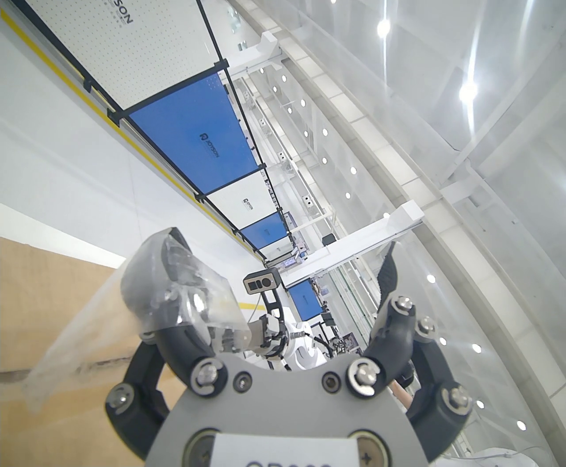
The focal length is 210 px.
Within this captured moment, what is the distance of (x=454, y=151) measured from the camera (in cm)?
683.1

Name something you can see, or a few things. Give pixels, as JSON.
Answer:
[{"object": "box", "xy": [30, 283]}]

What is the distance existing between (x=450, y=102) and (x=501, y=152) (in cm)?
217.5

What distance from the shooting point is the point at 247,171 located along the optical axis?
3167 mm

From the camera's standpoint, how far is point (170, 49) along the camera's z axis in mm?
1611

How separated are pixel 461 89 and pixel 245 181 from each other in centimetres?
717.3

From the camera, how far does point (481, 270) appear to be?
654.9 cm

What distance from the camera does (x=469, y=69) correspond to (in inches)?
209.04

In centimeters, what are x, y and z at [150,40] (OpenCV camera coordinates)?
(-106.5, -149.3, 150.6)

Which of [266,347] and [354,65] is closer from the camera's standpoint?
[266,347]

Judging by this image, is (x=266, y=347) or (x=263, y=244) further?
(x=263, y=244)

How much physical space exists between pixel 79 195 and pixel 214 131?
5.289 ft

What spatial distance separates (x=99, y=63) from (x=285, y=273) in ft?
23.630

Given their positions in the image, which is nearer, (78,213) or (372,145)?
(78,213)

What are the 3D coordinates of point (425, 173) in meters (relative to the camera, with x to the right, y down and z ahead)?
(5.187, -2.279, 7.866)

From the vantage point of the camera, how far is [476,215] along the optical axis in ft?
23.282

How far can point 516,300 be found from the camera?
20.068 ft

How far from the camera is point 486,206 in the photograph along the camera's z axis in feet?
21.966
